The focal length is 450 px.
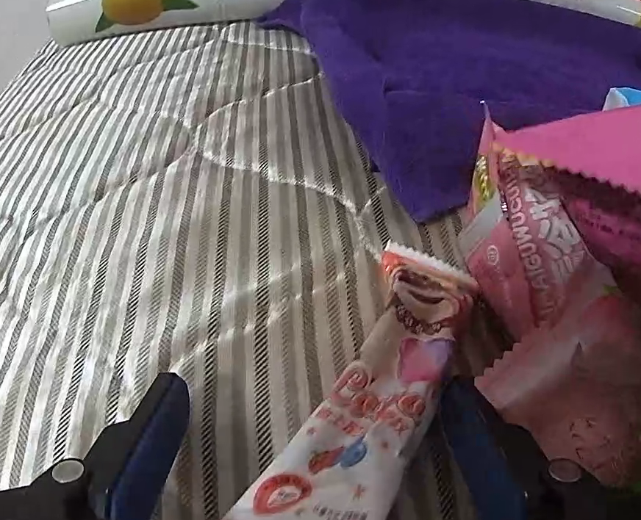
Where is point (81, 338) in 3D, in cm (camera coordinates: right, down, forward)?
(-8.3, 2.7, 14.0)

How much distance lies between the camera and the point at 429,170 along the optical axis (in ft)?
0.565

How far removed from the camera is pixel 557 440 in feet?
0.326

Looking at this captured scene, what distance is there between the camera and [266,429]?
0.123m

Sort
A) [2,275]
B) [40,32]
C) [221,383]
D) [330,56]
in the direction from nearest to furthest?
[221,383]
[2,275]
[330,56]
[40,32]

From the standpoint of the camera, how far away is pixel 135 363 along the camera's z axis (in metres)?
0.135

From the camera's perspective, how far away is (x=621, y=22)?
1.079 feet

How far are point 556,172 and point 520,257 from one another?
3.1 centimetres

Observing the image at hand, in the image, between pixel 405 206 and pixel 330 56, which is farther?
pixel 330 56

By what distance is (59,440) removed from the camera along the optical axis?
0.114m

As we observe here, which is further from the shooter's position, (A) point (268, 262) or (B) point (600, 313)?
(A) point (268, 262)

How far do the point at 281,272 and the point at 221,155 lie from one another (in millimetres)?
80

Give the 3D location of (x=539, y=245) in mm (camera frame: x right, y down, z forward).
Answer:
(59, -4, 113)

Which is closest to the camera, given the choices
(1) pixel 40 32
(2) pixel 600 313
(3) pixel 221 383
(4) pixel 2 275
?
(2) pixel 600 313

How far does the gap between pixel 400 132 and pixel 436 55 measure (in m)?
0.158

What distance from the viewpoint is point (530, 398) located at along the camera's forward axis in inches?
4.00

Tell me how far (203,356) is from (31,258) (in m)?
0.095

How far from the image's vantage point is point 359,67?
0.610 feet

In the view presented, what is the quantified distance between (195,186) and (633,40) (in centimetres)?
41.9

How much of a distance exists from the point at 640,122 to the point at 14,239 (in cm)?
23.5

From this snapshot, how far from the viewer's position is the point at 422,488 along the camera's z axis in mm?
111

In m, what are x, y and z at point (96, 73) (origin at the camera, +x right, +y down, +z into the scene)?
(-0.161, -0.136, 0.278)

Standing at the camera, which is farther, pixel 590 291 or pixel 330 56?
pixel 330 56
